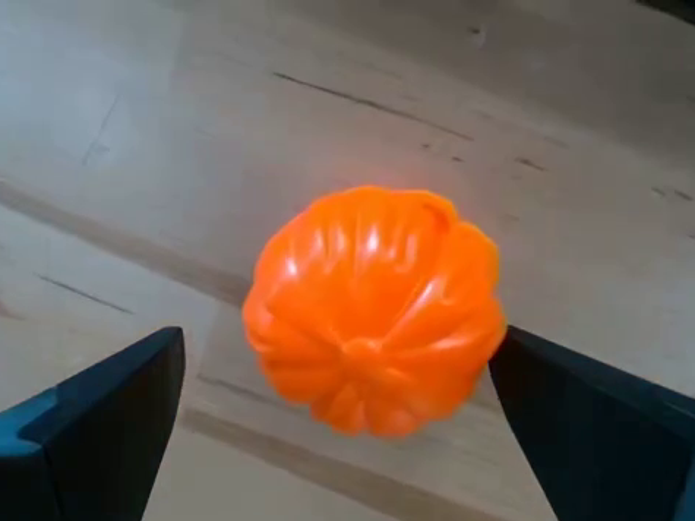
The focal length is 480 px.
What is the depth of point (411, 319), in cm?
8.6
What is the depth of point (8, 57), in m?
0.115
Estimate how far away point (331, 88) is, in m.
0.107
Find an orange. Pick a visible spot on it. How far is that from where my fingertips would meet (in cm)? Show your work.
Where the fingertips would meet: at (338, 346), depth ≈ 10.9 cm
Orange: at (375, 310), depth ≈ 8.7 cm
Forward = object depth − fingertip depth = 8.7 − 10.9 = -2.2 cm
Right of the fingertips ≈ 0.5 cm
Down from the fingertips ≈ -1.0 cm
Straight-line distance = √(forward² + right² + down²) = √((-2.2)² + 0.5² + (-1.0)²) = 2.5 cm
